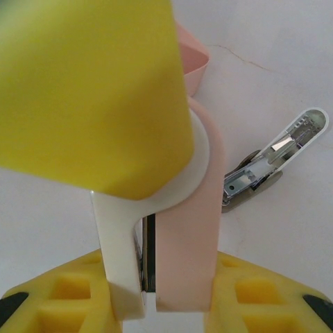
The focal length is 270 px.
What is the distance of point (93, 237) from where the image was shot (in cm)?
21.0

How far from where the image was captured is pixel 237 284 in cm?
7.0

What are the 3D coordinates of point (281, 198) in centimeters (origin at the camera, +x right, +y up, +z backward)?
(9.9, -2.7, -23.7)

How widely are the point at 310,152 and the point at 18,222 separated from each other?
0.877 ft

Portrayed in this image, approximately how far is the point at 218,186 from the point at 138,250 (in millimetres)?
26

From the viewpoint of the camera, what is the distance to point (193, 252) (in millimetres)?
66

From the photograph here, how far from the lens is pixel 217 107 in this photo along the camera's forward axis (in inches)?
11.35

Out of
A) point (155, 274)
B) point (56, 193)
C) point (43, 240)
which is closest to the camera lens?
point (155, 274)

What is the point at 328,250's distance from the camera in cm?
21.6

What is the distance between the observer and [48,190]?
22.8cm

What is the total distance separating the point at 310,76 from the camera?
323 millimetres

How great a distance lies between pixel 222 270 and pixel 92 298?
0.035 meters

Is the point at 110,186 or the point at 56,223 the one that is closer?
the point at 110,186

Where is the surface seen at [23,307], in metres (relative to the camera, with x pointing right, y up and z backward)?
(-0.031, -0.030, -0.057)

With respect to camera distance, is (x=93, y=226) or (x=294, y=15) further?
(x=294, y=15)

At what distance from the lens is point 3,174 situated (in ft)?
0.762

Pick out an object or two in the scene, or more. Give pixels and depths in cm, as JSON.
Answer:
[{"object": "counter", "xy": [328, 243], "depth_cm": 21.9}, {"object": "stapler", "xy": [279, 154], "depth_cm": 22.0}]
